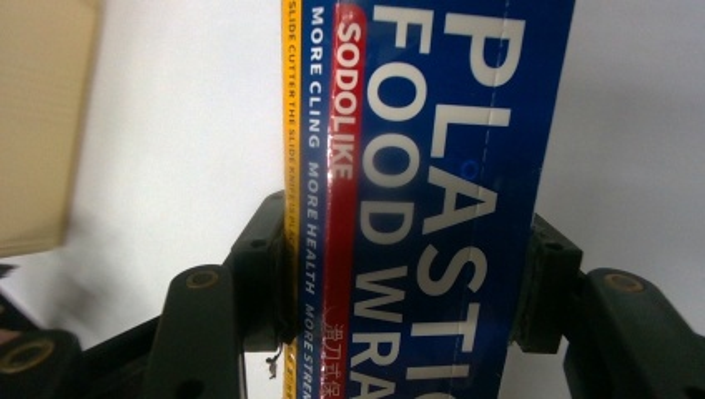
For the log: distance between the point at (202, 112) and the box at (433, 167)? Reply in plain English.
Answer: The distance from the point at (202, 112) to the box at (433, 167) is 26.7 cm.
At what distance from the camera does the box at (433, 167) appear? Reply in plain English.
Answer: Along the camera's viewing axis, the box at (433, 167) is 7.1 cm out.
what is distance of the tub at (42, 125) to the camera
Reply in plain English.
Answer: The range from the camera to the tub at (42, 125) is 35.2 cm.
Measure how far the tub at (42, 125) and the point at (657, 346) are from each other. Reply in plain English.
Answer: Measured in 3D, the distance from the tub at (42, 125) to the point at (657, 346) is 46.9 cm.
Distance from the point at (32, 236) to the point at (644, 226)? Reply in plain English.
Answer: Going straight from the point at (644, 226) to the point at (32, 236) covers 51.2 cm.
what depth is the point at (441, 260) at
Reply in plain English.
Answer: Looking through the camera, the point at (441, 260) is about 7.6 cm away.
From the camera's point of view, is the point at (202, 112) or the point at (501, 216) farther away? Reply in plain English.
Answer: Depth comparison of the point at (501, 216) and the point at (202, 112): the farther is the point at (202, 112).
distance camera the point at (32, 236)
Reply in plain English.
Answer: The z-distance from the camera to the point at (32, 236) is 37.5 cm.
